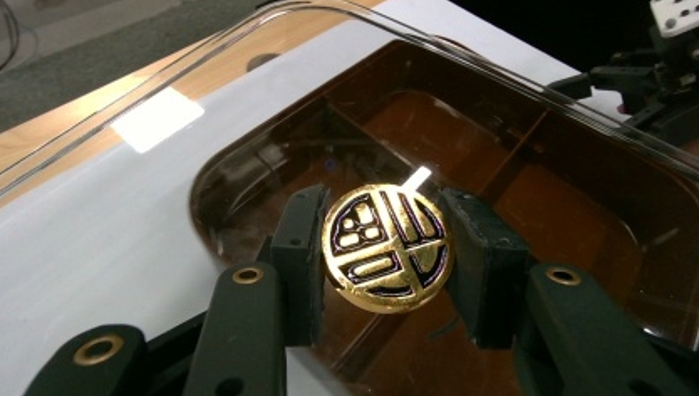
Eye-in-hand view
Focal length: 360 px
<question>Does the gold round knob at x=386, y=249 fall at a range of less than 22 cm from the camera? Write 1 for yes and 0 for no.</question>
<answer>1</answer>
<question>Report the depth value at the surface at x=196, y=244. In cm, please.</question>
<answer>24.7 cm.</answer>
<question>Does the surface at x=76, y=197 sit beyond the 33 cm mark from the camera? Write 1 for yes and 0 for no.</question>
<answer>0</answer>
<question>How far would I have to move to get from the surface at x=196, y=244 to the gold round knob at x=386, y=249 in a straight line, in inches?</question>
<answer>7.6 in.</answer>
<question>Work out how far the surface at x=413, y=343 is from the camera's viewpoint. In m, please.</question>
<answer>0.225 m.</answer>
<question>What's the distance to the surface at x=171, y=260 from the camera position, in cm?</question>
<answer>23.9 cm.</answer>
